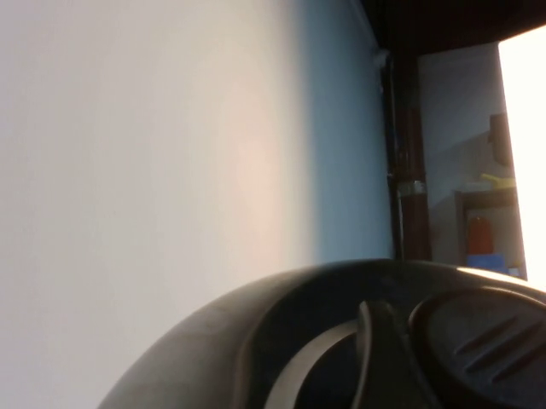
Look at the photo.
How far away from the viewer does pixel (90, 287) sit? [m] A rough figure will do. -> 0.54 m
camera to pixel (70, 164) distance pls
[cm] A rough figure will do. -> 52 cm
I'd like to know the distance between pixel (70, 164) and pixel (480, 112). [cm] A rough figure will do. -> 146 cm
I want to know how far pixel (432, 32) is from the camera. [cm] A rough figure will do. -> 169 cm
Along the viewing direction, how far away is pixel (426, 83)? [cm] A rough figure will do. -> 173 cm
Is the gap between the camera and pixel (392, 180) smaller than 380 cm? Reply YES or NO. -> YES
